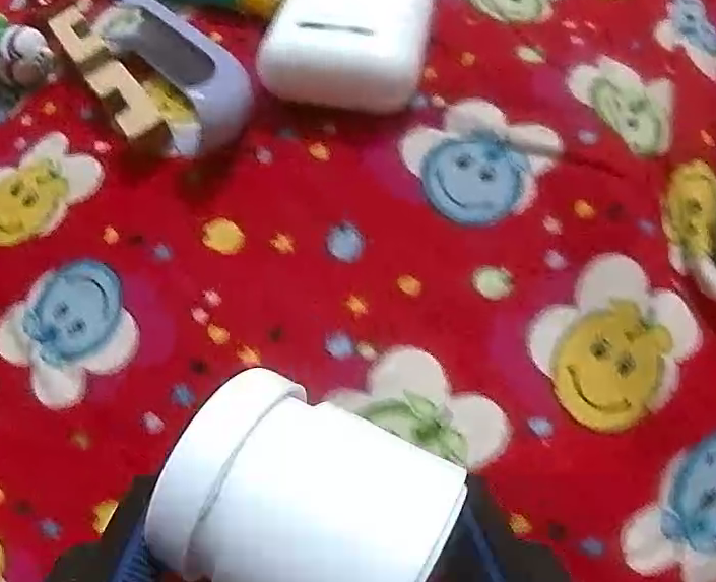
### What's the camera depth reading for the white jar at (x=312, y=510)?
0.089 meters

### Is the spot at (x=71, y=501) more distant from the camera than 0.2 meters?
no

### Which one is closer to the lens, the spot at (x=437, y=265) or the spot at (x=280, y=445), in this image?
the spot at (x=280, y=445)

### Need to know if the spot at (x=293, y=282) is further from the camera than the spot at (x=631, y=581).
yes

